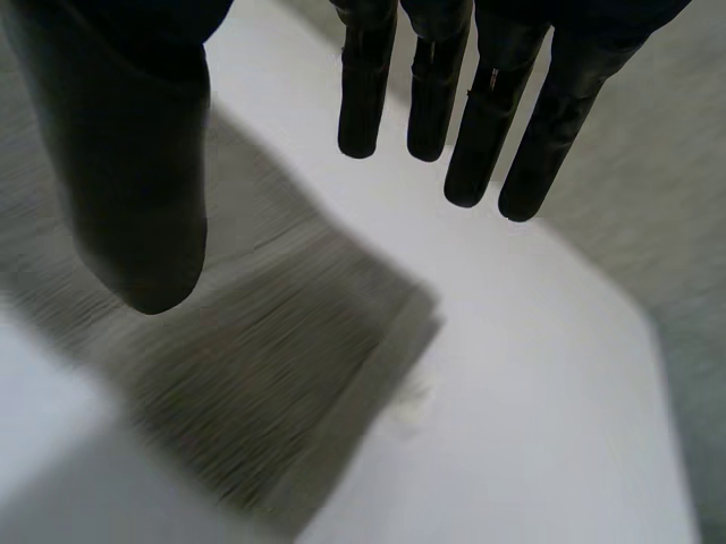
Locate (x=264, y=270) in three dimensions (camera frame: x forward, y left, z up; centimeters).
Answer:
(26.0, 5.5, -0.1)

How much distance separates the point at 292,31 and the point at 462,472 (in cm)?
54.5

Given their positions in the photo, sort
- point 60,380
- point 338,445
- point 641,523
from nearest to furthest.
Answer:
point 60,380 → point 338,445 → point 641,523

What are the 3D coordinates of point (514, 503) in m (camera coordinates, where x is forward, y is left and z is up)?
(0.242, -0.085, -0.129)

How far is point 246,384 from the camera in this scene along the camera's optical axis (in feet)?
0.680

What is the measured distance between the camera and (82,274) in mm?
199

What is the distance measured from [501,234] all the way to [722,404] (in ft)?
1.410

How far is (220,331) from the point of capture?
0.219 meters

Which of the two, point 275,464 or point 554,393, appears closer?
point 275,464

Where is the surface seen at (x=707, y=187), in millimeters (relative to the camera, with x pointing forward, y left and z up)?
(526, -414, 96)

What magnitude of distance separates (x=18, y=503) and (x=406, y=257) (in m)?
0.271

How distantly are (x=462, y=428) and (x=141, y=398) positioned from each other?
17.3 centimetres

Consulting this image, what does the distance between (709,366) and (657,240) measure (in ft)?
0.645

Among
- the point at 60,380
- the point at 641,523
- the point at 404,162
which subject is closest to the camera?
the point at 60,380

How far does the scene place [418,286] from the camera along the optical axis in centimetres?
33.5

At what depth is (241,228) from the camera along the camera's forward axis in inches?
10.67

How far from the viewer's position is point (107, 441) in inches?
6.34

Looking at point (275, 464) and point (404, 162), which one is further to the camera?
point (404, 162)

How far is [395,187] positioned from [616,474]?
291 mm

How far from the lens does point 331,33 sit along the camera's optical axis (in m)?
0.639

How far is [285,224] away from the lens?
0.971ft

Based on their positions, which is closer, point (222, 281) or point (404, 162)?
point (222, 281)

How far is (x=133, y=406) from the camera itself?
17.4 centimetres
